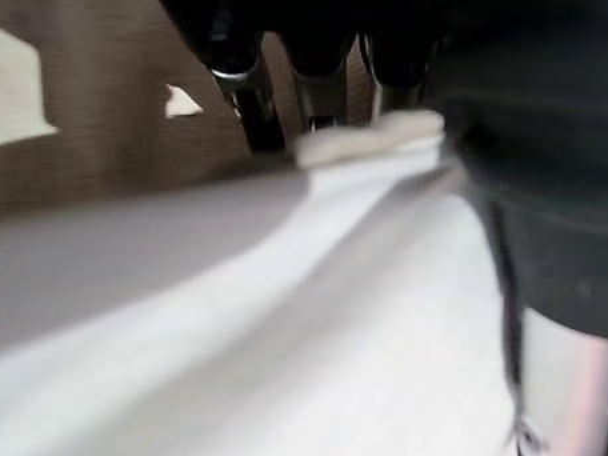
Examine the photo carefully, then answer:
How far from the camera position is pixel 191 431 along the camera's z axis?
3.38 inches

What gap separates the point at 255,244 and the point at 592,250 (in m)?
0.064

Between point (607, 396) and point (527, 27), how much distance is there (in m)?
0.079

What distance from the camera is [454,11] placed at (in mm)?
64

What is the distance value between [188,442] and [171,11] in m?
0.087

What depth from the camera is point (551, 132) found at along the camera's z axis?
0.062 m

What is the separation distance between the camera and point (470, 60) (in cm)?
6.5

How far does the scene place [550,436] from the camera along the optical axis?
98mm

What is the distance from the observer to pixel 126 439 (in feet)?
0.269

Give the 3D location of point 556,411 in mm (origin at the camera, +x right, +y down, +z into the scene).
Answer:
(61, 44, 93)

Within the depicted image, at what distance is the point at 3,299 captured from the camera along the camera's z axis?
78mm

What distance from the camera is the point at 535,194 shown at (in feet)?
0.224

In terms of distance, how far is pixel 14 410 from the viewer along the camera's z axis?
75mm

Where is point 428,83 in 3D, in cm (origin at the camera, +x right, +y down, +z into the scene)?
(2.3, -2.6, 7.8)

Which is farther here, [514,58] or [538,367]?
[538,367]

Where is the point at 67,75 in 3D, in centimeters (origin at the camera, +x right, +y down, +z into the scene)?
(-8.3, -5.3, 16.1)

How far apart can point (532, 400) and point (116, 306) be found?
98mm

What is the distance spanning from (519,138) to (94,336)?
8.3 cm

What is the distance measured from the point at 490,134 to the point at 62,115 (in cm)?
15.0

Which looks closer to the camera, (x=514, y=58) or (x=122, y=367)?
(x=514, y=58)
